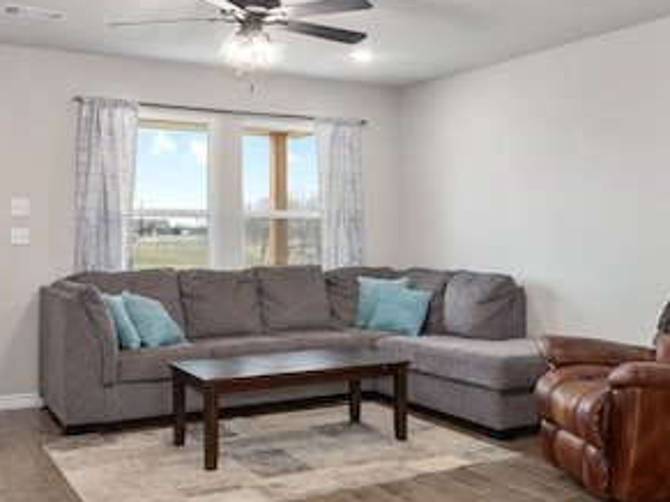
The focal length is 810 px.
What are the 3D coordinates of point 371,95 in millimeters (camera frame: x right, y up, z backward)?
(320, 1340, -7035)

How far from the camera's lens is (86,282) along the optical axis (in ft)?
18.1

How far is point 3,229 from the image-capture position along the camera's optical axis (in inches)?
217

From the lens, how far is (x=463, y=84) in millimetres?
6437

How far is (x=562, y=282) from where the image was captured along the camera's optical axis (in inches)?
217

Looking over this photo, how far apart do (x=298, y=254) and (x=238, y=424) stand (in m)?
2.11

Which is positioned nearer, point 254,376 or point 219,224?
point 254,376

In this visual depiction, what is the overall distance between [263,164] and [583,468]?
12.8 ft

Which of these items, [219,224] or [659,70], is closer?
[659,70]

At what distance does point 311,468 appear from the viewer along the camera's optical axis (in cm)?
409

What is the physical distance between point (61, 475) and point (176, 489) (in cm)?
67

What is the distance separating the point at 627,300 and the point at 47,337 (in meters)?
3.75

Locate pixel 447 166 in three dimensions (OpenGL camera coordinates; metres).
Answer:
(0.93, 0.68, -6.64)

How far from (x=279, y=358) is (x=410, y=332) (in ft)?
4.88

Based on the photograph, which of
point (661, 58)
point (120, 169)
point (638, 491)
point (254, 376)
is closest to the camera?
point (638, 491)

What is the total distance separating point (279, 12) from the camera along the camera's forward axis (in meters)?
3.76

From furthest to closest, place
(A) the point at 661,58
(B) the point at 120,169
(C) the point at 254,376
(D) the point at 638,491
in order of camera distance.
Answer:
1. (B) the point at 120,169
2. (A) the point at 661,58
3. (C) the point at 254,376
4. (D) the point at 638,491

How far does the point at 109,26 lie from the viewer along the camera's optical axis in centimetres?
495

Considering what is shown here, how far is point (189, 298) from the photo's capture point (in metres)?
5.82

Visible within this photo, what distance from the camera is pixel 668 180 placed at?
477 centimetres

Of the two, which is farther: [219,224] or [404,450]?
[219,224]

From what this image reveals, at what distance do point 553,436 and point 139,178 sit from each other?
366cm

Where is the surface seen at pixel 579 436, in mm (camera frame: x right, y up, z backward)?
(1112, -847, -3634)
